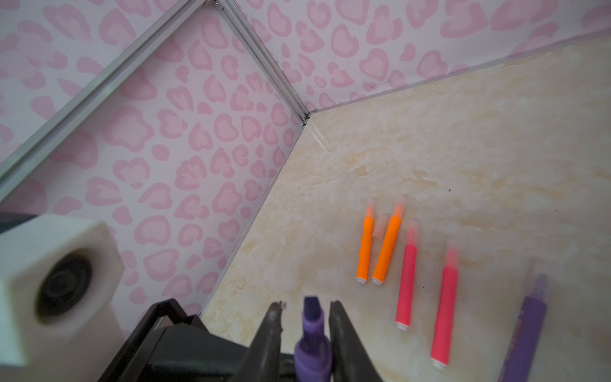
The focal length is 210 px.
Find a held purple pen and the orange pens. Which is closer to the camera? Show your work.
Held purple pen: at (312, 350), depth ≈ 7.6 cm
Orange pens: at (363, 247), depth ≈ 33.1 cm
Depths: 7.6 < 33.1
Closer: held purple pen
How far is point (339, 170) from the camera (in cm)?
47.6
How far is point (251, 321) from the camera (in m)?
0.399
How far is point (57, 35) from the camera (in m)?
0.378
